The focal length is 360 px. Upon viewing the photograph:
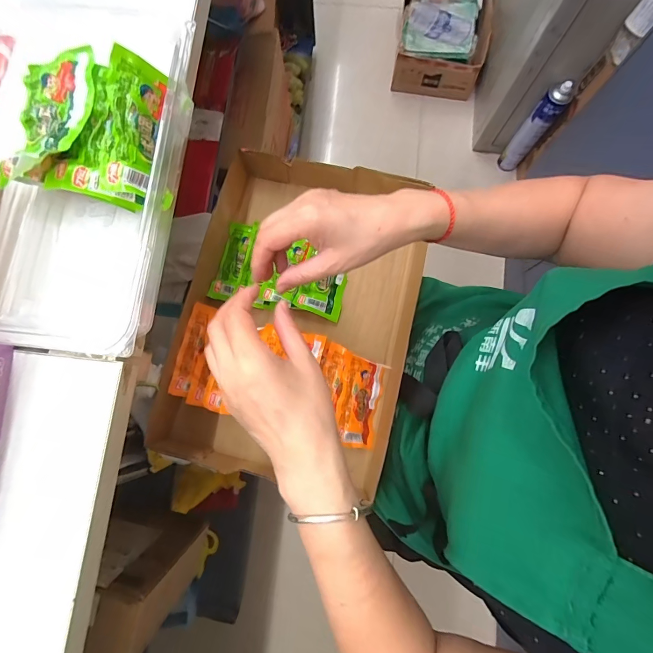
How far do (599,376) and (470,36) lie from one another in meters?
1.492

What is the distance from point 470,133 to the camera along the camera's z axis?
1.300m

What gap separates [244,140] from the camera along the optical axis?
33.82 inches

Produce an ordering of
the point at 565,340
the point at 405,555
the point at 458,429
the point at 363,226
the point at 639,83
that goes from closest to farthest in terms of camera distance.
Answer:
the point at 565,340 → the point at 363,226 → the point at 458,429 → the point at 405,555 → the point at 639,83

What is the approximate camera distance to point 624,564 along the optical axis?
0.536 feet

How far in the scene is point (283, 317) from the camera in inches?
11.03

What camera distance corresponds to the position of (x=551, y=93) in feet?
3.301

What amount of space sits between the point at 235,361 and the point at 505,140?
1370mm

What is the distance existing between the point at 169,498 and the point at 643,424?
69.0 centimetres

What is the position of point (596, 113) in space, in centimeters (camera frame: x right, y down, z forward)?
(58.7, -46.3, 77.8)

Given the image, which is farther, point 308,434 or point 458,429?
point 458,429

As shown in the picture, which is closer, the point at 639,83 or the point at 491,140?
the point at 639,83

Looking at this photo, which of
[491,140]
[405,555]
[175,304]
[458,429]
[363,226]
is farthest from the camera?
[491,140]

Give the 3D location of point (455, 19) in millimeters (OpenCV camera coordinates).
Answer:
(454, -1081, 1247)

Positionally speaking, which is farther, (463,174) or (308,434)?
(463,174)

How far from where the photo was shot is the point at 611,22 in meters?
0.838

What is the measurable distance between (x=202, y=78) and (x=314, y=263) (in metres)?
0.680

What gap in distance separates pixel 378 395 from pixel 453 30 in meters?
1.416

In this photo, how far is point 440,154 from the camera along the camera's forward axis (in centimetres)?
134.7

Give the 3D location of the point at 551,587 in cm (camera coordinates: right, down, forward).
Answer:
(11.4, 13.2, 18.6)

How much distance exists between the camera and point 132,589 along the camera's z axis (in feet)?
1.328

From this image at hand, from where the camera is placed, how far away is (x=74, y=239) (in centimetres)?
30.1

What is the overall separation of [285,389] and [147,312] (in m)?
0.137
